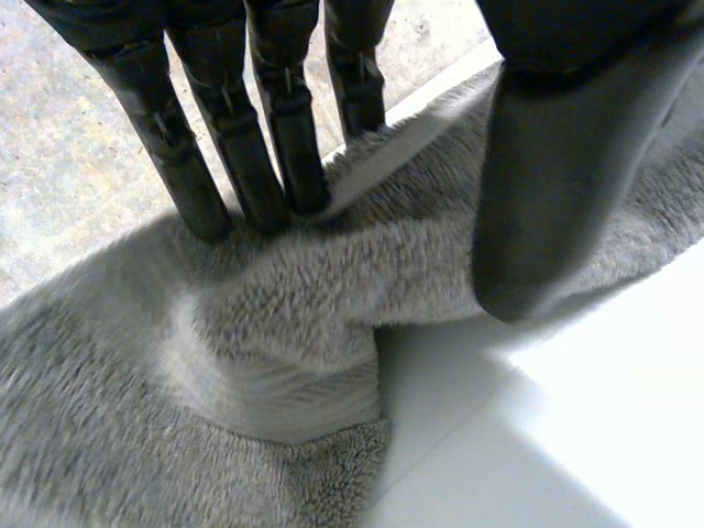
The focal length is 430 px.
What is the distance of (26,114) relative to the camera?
511 mm

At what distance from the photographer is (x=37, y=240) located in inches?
21.46

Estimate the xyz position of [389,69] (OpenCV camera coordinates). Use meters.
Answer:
(0.058, -0.313, 0.680)

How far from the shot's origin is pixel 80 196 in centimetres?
55.3

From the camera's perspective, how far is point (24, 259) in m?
0.55

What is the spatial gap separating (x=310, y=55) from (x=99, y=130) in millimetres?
303

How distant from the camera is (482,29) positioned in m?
0.73

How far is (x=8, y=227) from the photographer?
0.53 m

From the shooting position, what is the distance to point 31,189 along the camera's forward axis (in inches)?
20.88

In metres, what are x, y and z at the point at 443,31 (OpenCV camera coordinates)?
(0.149, -0.387, 0.702)

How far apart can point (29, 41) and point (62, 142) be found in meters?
0.11

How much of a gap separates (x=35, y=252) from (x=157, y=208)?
0.515ft

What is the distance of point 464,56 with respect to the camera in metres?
0.72

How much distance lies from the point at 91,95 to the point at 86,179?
0.10 m

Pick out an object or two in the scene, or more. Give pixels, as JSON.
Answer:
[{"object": "towel", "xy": [287, 319]}]
